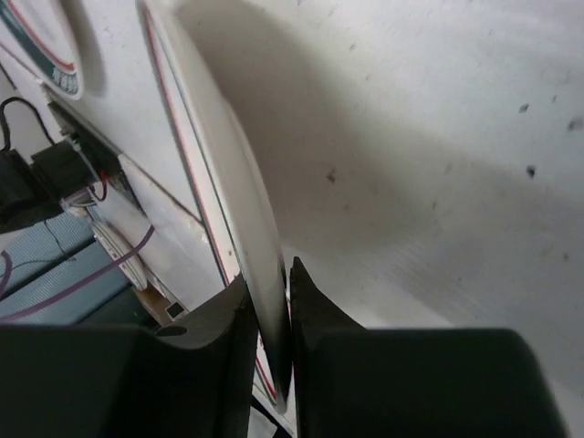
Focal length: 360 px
[request] Point (353, 194) and point (530, 313): which one is nearer to the camera?
[reply] point (530, 313)
[request] what's the real distance point (355, 192) to point (397, 15)
Answer in millimetres. Digits only.
[reply] 66
[request] How far does the camera sit from point (355, 192) (millimetres)? Digits only.
[reply] 141
[request] Depth of point (200, 224) from the viewer (millimetres)? Digits only.
[reply] 319
[request] As seen in the photo, which lies farther from the camera: point (338, 180) or point (397, 15)?
[reply] point (338, 180)
[request] How far do you reckon point (200, 224) is from point (366, 297) (millimetres)? Digits only.
[reply] 184
